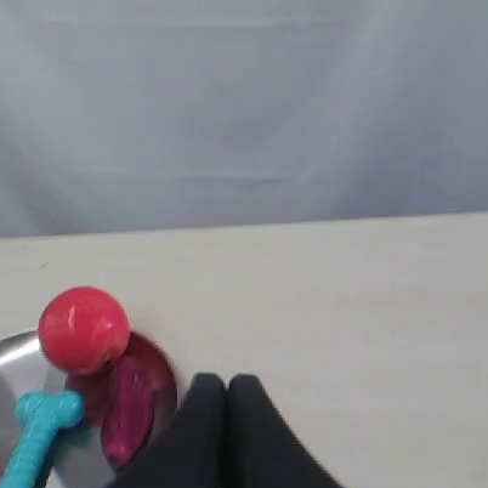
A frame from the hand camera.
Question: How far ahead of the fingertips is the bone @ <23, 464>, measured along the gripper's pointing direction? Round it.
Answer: It's 28 centimetres.

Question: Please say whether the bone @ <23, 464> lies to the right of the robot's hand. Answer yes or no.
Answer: No.

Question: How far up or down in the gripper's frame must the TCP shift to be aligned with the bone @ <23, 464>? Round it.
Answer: It's 23 centimetres down in the gripper's frame.

